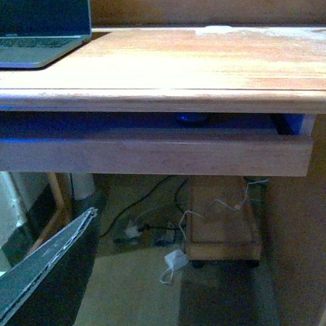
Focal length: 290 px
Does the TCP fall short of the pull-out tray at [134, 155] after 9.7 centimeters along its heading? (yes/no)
yes
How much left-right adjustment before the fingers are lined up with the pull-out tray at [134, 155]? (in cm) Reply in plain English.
The horizontal offset in the image from the tool tip to the pull-out tray at [134, 155] is 7.8 centimeters left.
